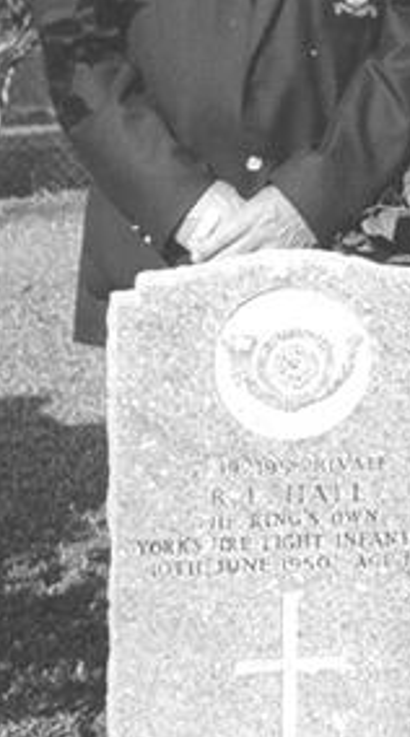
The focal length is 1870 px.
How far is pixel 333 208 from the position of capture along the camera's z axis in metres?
3.19

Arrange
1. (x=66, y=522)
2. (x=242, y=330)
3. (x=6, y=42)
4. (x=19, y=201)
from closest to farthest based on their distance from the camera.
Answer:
(x=242, y=330)
(x=66, y=522)
(x=19, y=201)
(x=6, y=42)

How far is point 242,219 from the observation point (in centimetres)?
315

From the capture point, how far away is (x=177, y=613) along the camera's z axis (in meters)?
3.12

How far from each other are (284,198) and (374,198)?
0.73ft

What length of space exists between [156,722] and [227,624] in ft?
0.67

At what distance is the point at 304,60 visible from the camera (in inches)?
133

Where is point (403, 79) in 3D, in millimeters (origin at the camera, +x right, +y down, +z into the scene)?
(351, -512, 3285)

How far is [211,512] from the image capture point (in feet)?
10.1

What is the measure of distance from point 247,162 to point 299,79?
0.18 metres

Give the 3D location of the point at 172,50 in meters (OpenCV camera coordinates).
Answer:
(-0.06, -0.58, 3.38)

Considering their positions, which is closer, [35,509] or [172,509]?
[172,509]

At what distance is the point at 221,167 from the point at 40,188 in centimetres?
1156

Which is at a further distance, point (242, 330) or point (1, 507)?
point (1, 507)

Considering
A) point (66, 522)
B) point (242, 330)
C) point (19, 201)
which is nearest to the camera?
point (242, 330)

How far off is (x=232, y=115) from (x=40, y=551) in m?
2.72

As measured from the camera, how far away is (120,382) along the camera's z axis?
2998 mm

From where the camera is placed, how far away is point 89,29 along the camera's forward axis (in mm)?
3321

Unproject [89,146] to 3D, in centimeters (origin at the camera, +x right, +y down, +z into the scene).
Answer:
(-20, -39, 328)

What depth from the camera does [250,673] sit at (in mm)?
3150

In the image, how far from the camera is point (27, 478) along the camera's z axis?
6.61m

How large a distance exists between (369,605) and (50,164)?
13643 millimetres
